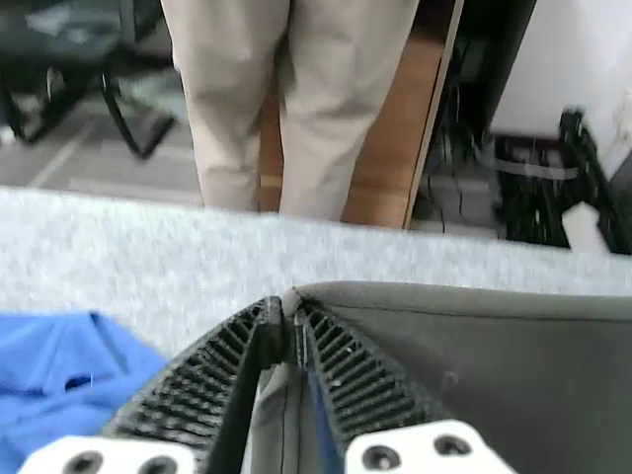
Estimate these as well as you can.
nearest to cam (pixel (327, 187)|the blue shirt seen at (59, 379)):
The blue shirt seen at (59, 379).
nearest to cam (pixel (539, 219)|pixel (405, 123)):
Pixel (405, 123).
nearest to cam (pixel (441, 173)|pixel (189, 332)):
Pixel (189, 332).
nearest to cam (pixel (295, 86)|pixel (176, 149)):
Pixel (295, 86).
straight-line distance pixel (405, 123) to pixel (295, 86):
0.262 meters.
